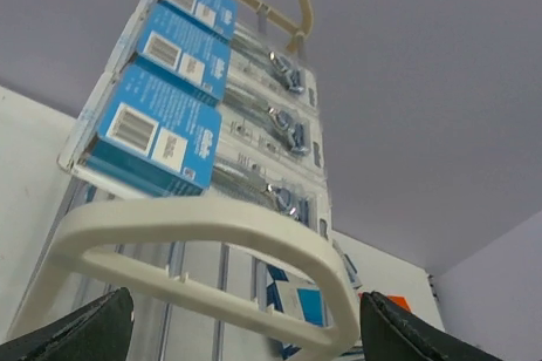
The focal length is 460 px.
[request] Tell me the sideways offset of the blue-and-white box at pixel (157, 135) relative to the end effector.
[a] left by 2.3 inches [b] right by 2.3 inches
[reply] [a] left by 2.3 inches
[request] Would the blue-and-white box at pixel (157, 135) remain out ahead of the end effector after it moves 7.6 inches forward?
[a] No [b] Yes
[reply] [a] No
